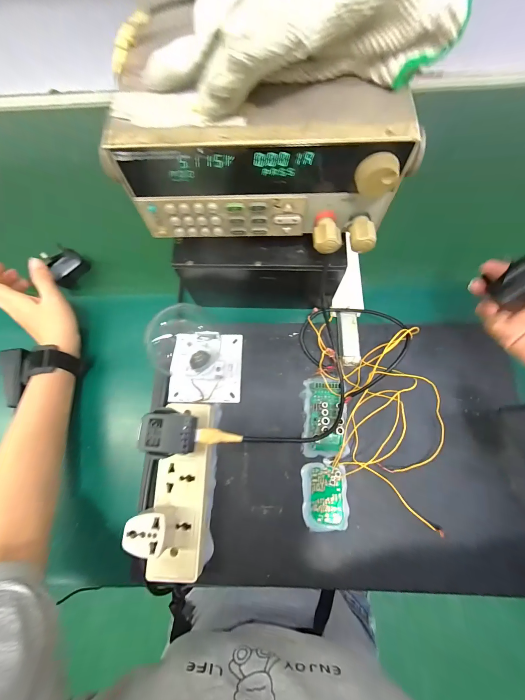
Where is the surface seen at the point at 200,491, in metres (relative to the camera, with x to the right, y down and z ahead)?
(-0.065, 0.149, 0.294)

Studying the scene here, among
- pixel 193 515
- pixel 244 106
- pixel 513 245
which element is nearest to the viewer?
pixel 244 106

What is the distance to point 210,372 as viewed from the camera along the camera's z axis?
33.5cm

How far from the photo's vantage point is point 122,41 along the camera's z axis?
21.7cm

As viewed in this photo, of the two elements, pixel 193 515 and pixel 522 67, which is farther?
pixel 522 67

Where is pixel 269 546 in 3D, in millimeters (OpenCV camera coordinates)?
(7, 212, 304)

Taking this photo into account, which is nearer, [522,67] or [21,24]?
[522,67]

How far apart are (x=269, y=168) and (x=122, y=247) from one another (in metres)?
0.97

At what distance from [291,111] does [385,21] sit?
0.07 meters

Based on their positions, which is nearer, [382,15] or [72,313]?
[382,15]

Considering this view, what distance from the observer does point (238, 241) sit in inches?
11.07

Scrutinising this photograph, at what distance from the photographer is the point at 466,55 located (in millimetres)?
541

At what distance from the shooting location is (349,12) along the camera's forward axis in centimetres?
15.6

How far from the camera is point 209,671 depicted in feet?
0.74

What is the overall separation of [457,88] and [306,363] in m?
0.66

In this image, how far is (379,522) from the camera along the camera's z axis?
311mm

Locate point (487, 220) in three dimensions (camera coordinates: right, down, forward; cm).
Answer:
(44.2, -25.6, 55.1)

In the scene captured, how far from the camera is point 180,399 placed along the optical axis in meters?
0.35

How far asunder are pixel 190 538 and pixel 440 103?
0.88m

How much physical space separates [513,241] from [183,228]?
0.59 meters

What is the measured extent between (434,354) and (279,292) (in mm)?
220

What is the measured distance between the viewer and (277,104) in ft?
0.65

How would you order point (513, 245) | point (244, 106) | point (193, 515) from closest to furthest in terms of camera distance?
point (244, 106)
point (193, 515)
point (513, 245)
